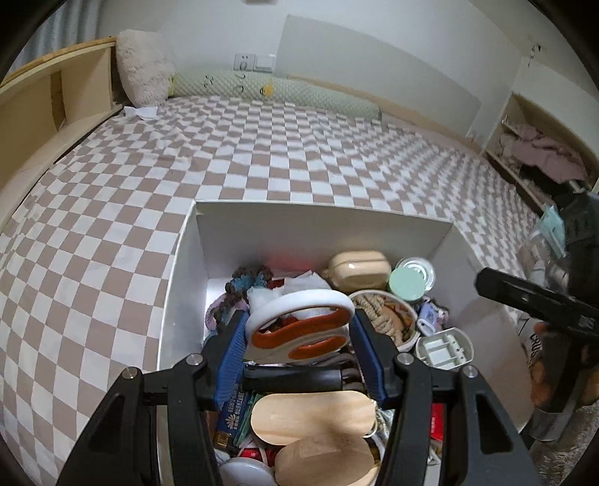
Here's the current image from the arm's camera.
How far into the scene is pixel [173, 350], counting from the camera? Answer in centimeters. 12cm.
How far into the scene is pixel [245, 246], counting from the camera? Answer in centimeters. 23cm.
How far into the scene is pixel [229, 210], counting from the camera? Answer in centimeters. 19cm.
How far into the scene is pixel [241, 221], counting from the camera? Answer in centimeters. 20cm.
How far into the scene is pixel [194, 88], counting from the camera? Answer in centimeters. 63cm.
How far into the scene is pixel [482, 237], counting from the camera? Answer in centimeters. 45cm.
